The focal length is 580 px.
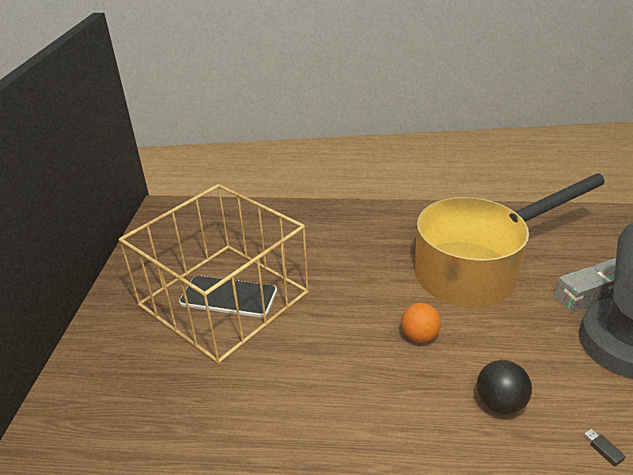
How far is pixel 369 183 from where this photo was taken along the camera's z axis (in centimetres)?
272.4

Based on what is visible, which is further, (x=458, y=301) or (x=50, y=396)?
(x=458, y=301)

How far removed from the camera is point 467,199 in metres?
0.970

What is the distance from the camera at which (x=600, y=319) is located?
816 millimetres

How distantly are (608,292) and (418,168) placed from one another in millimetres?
1984

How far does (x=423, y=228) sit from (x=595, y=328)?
299 millimetres

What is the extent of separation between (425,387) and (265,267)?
0.346m

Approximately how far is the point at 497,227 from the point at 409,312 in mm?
262

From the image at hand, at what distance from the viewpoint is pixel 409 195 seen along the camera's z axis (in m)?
2.629

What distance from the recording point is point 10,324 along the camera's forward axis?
0.746m

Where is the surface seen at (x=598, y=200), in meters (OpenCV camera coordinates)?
(1.242, -0.162, 2.540)

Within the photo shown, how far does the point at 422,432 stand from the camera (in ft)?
2.357

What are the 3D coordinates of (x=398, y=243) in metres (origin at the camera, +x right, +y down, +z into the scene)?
(0.146, 0.011, 1.032)

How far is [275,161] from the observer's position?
292.9 cm

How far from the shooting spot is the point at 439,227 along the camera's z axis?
99.5cm

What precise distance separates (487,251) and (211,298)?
0.476 meters

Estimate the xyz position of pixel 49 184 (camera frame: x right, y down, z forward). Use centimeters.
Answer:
(-38.4, -7.6, 82.9)

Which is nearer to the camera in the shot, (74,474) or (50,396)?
(74,474)

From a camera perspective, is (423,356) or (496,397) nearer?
(496,397)

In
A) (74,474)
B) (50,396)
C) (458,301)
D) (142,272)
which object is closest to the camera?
(74,474)

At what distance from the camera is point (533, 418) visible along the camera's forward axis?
0.729m

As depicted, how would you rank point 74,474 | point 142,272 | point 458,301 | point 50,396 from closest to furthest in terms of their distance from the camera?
point 74,474 < point 50,396 < point 458,301 < point 142,272

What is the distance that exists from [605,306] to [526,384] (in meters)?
0.224
